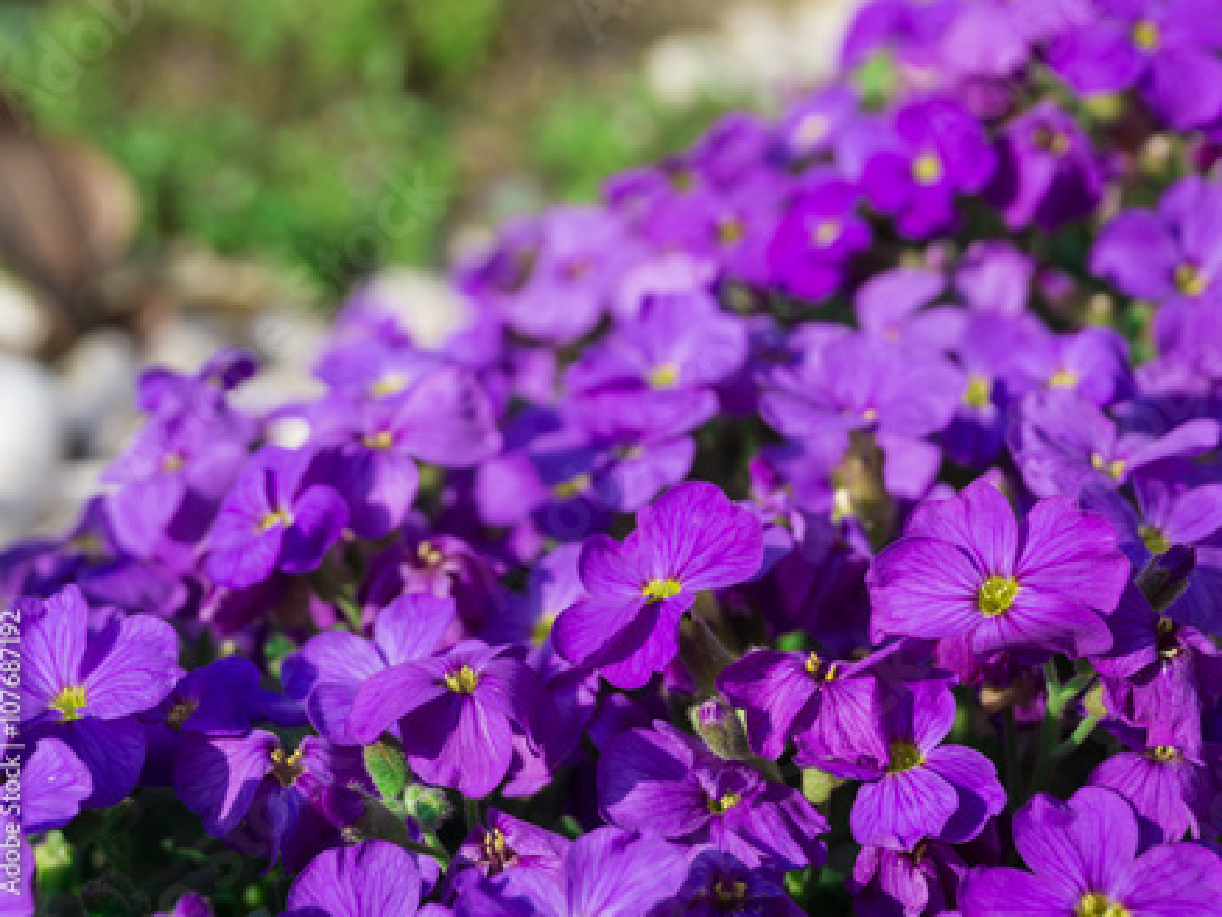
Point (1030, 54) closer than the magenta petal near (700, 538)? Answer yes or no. No.
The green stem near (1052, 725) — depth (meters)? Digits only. 0.181
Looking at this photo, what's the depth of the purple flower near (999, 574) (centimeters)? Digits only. 17.6
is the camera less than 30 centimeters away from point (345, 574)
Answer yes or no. Yes.
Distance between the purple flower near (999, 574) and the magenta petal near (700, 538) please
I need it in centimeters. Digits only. 2.4
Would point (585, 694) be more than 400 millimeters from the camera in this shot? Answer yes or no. No.
